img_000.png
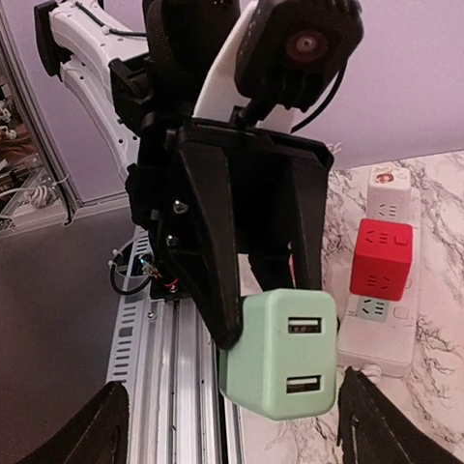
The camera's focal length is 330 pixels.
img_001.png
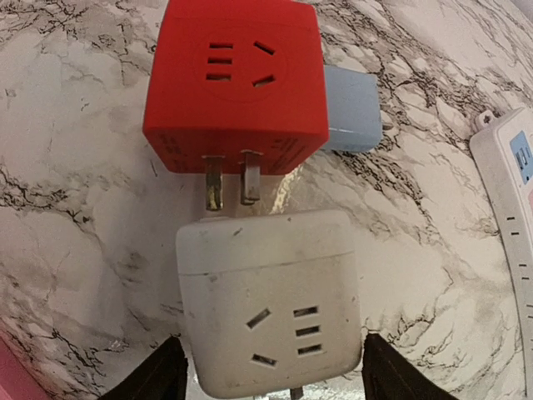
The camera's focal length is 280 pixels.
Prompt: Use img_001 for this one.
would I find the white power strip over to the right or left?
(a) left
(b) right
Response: b

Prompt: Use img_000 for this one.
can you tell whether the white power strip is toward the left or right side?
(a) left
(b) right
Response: b

